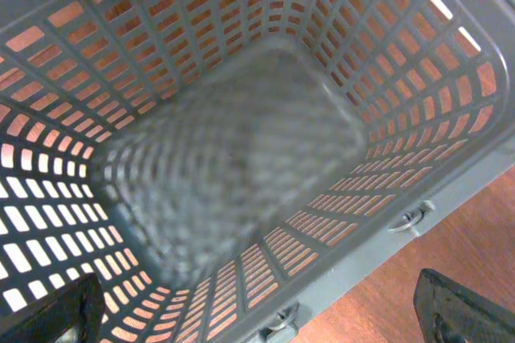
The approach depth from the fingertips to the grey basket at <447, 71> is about 22.8 cm.
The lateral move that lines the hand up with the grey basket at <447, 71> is 16.8 cm right.
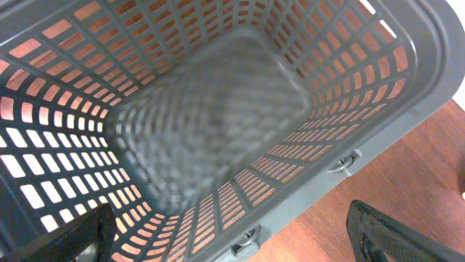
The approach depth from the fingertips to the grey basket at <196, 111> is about 35.0 cm.
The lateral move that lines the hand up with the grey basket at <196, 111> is 7.1 cm left.
